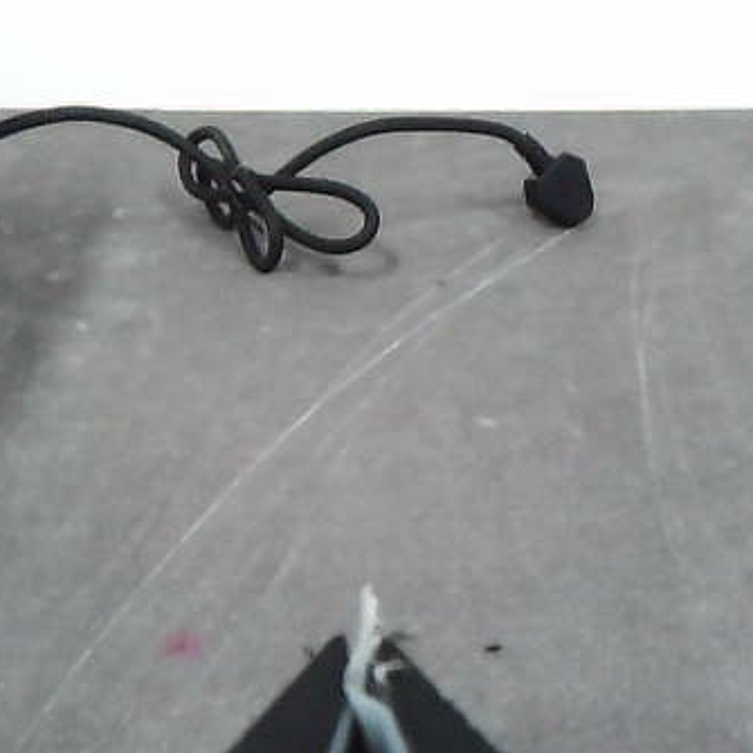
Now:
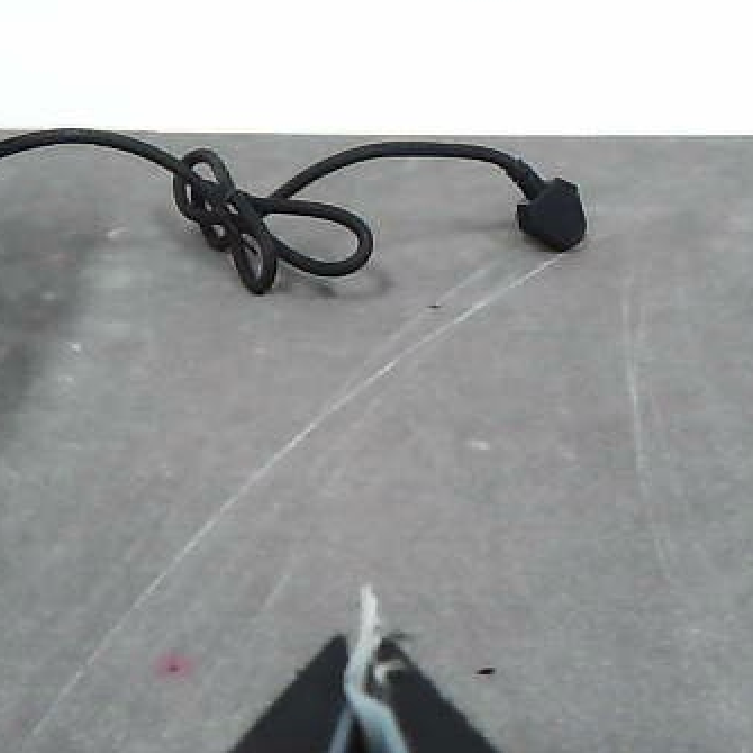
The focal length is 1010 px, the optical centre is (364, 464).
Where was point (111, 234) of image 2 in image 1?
[116, 213]
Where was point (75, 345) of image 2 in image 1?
[81, 324]
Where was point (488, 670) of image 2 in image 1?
[495, 647]
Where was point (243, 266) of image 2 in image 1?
[250, 244]
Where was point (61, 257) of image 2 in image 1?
[67, 237]
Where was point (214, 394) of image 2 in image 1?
[220, 373]
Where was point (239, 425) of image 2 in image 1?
[245, 405]
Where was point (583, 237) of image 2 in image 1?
[590, 213]
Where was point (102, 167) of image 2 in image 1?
[107, 145]
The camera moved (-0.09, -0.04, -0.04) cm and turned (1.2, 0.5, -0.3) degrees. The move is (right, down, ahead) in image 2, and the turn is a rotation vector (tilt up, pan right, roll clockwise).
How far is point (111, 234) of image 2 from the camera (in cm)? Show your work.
Match in image 1: (116, 213)
Lens distortion: small
With the camera's turn undone = (116, 213) rotated by (-1.2, -0.5, 0.3) degrees = (109, 234)
Shift in x = 109 - 111 = -2 px, too small to triangulate
Estimated depth: about 55.1 cm
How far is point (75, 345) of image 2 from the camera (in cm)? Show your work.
Match in image 1: (81, 324)
Lens distortion: small
With the camera's turn undone = (81, 324) rotated by (-1.2, -0.5, 0.3) degrees = (73, 344)
Shift in x = 73 - 75 = -2 px, too small to triangulate
Estimated depth: about 44.5 cm
